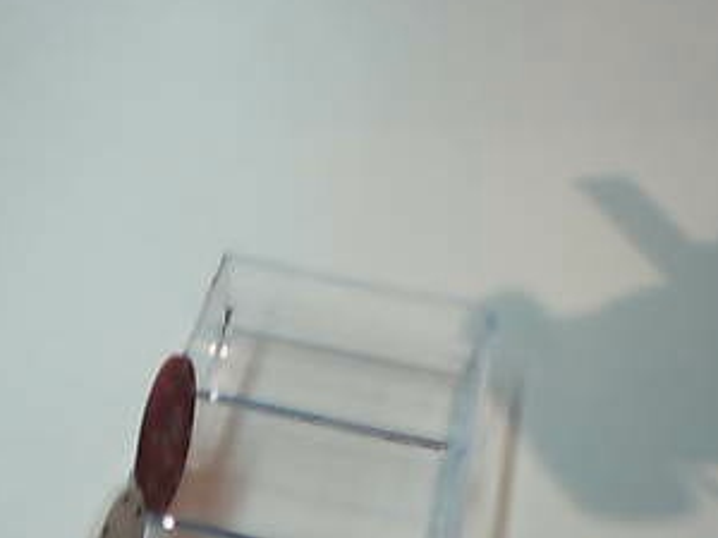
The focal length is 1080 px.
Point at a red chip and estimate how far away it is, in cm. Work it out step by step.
Position in the image: (168, 407)
Opposite edges: (150, 509), (181, 354)
Span in pixels = sqrt((181 - 150)^2 + (509 - 354)^2) = 158 px
Real span ≈ 3.6 cm
Distance from the camera = focal length * real span / span in pixels = 1080 * 3.6 / 158 = 24.6 cm
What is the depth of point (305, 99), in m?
0.389
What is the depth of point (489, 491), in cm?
27.8
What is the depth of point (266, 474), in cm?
27.5
